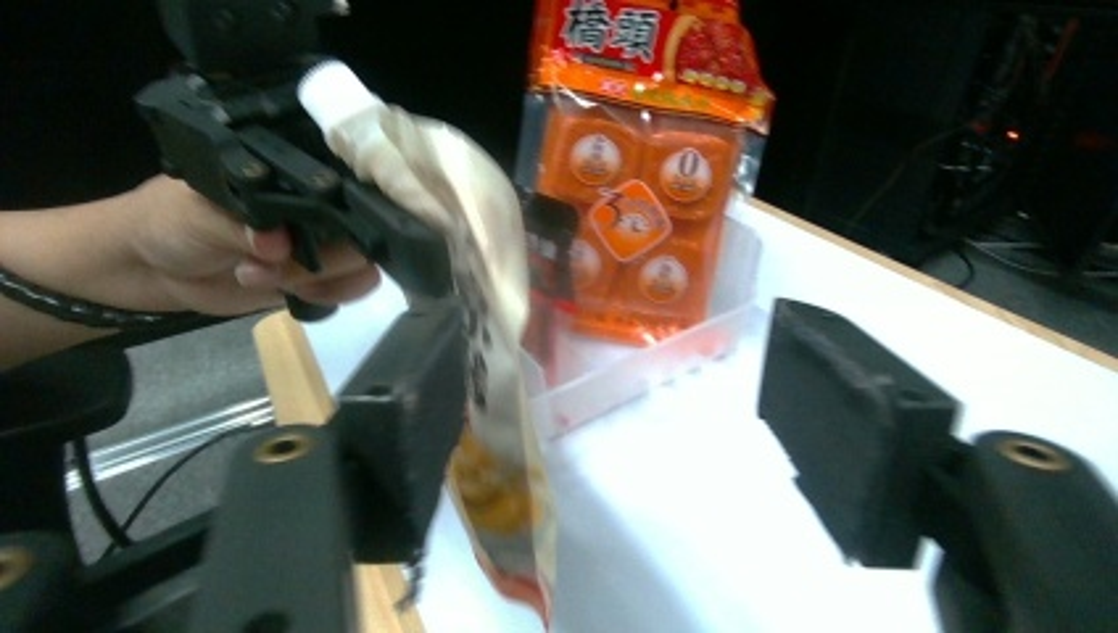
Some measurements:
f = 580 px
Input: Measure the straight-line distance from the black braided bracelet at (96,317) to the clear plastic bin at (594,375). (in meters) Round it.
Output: 0.26 m
